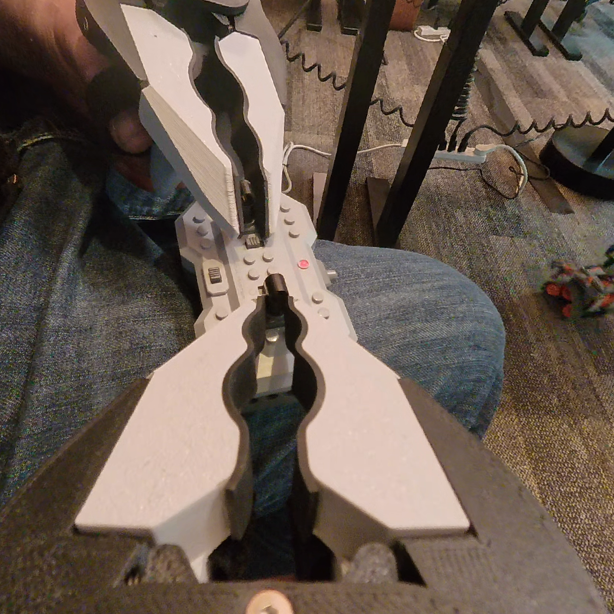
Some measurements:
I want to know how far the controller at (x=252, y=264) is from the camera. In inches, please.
approx. 6.7 inches
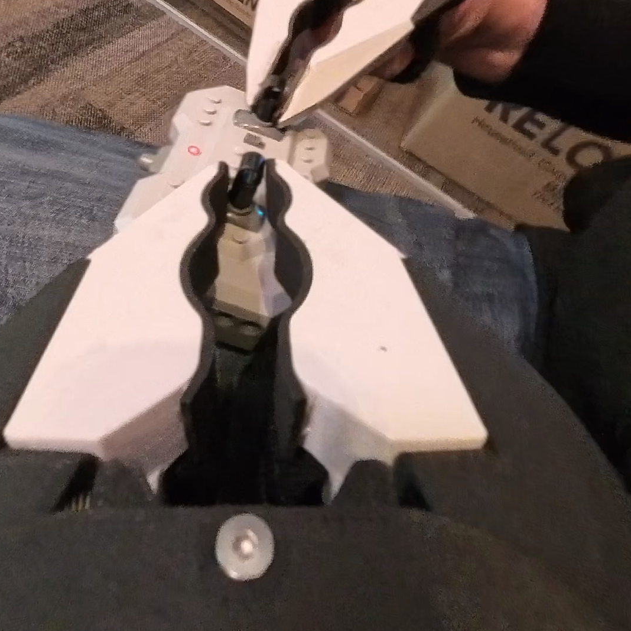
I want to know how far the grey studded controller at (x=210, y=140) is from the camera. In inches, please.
approx. 6.0 inches
